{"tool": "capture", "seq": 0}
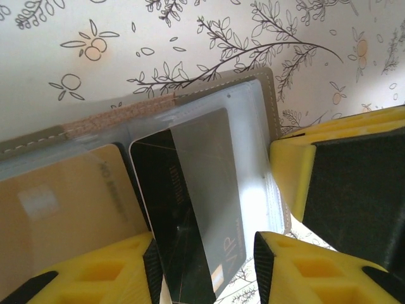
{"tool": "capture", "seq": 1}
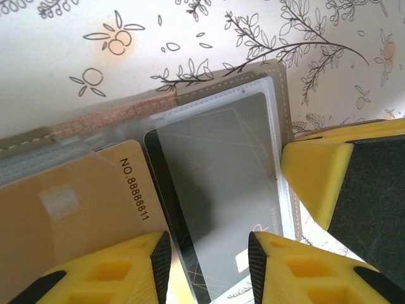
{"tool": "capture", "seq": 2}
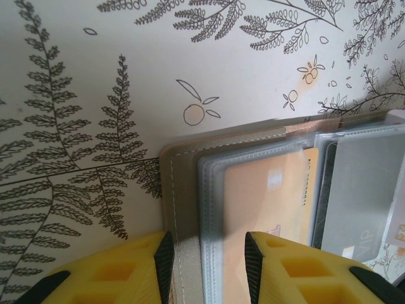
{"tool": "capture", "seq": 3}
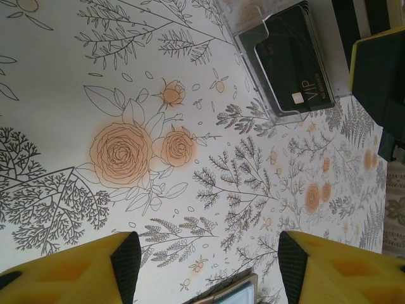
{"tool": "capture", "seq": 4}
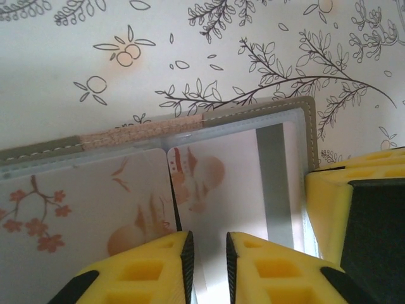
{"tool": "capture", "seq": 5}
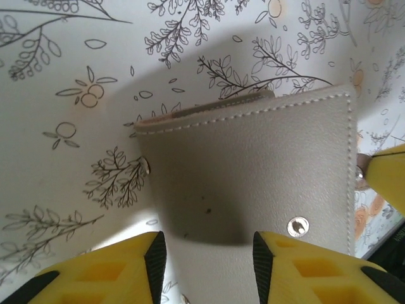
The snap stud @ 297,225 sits 0.100 meters from the camera.
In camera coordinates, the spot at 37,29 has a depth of 0.073 meters.
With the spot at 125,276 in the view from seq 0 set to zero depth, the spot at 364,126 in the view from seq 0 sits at 0.042 meters.
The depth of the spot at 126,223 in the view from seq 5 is 0.104 meters.
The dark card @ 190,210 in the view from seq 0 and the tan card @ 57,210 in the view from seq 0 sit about 0.048 meters from each other.
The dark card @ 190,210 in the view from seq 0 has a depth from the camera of 0.102 meters.
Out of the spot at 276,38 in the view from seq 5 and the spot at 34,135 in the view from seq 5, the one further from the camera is the spot at 276,38 in the view from seq 5.
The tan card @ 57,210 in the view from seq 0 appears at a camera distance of 0.081 meters.
